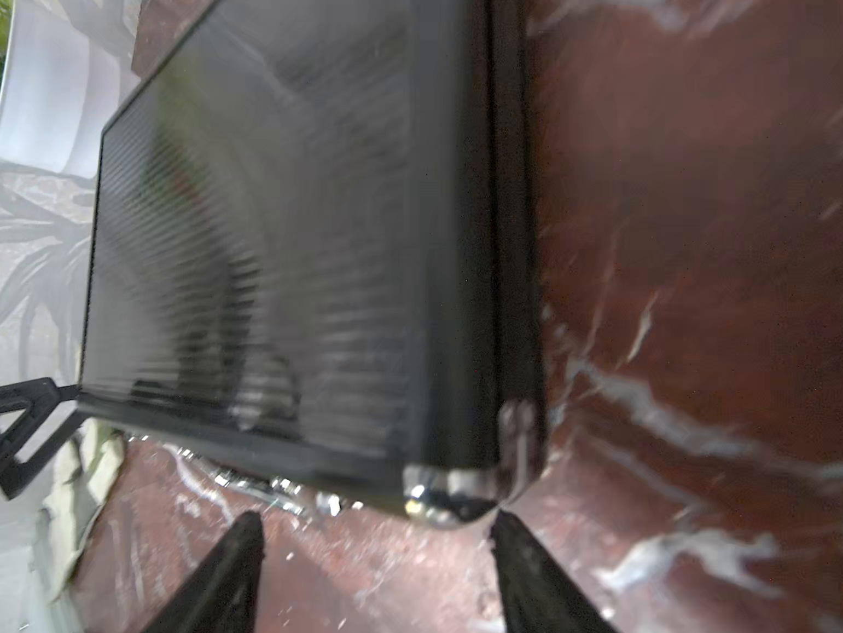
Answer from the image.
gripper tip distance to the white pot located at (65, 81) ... 39.7 cm
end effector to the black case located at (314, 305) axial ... 3.5 cm
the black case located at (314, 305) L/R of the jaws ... left
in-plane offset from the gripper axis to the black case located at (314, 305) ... 1.8 cm left and 4.3 cm up
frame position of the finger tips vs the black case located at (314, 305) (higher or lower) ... lower
